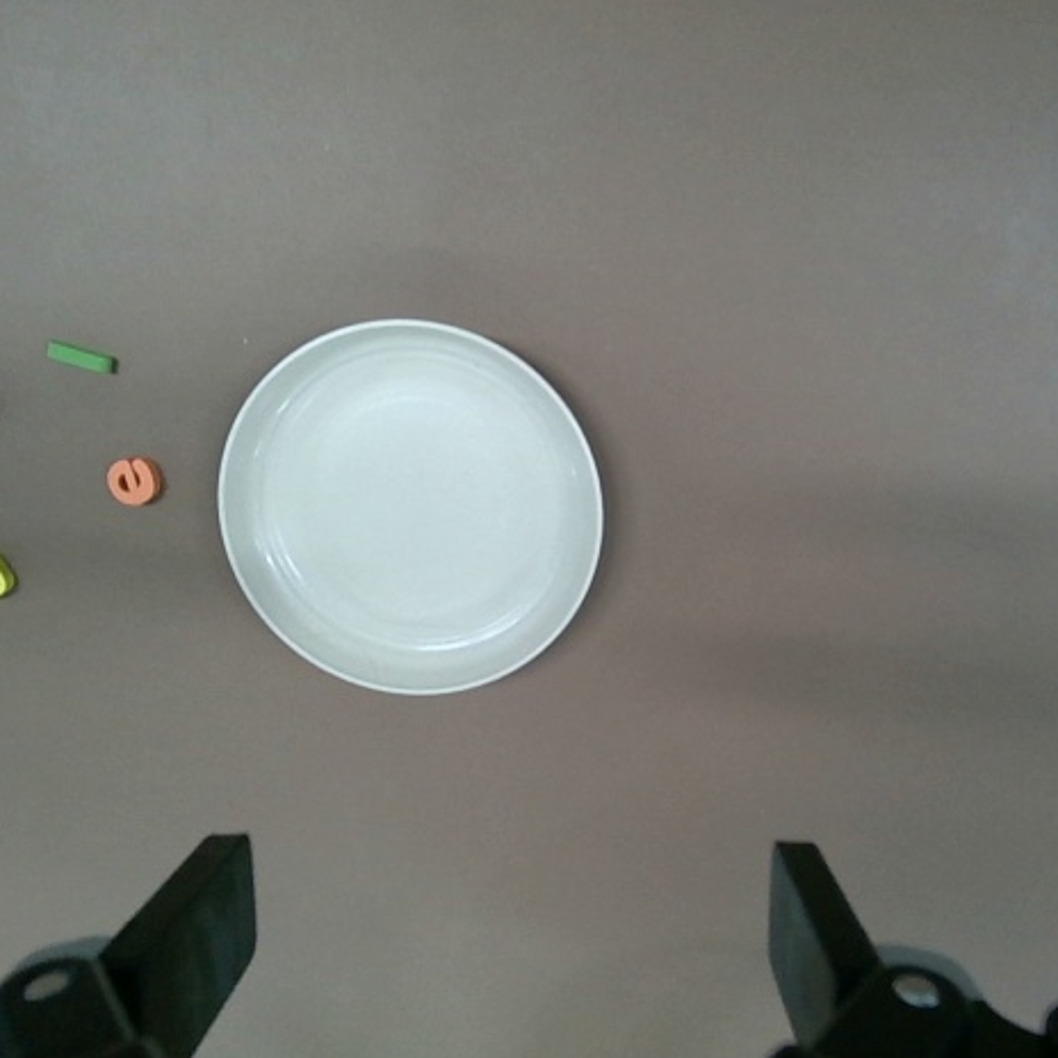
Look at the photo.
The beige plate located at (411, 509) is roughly 20 cm across.
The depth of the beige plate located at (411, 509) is 48 cm.
